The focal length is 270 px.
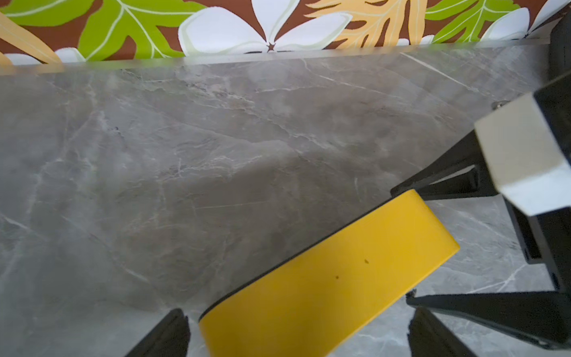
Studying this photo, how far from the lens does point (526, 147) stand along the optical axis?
85 millimetres

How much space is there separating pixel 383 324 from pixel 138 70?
1.128ft

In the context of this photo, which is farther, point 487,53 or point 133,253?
point 487,53

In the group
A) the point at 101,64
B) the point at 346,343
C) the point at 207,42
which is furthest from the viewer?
the point at 207,42

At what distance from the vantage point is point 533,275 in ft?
0.85

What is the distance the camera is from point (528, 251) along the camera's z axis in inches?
6.58

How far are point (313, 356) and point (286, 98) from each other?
260mm

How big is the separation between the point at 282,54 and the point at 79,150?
0.25 metres

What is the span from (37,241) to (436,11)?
0.54 metres

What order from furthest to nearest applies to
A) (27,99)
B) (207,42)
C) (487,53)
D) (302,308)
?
(487,53), (207,42), (27,99), (302,308)

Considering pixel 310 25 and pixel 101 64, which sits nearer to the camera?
pixel 101 64

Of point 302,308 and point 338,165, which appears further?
point 338,165

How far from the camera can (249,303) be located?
124mm

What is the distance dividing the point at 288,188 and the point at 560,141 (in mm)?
206

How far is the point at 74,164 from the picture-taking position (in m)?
0.25

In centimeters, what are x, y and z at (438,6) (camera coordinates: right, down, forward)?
(23.0, -24.1, 38.8)

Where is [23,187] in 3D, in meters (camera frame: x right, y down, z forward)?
(-0.217, 0.006, 0.236)

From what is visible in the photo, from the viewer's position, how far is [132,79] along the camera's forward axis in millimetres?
302

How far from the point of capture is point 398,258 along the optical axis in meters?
0.14

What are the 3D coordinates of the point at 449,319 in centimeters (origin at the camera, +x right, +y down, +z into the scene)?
(14.3, 11.4, 23.1)

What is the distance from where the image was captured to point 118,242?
22.6 cm

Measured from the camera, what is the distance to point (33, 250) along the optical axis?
216 mm

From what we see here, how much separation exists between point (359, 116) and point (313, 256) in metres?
0.23
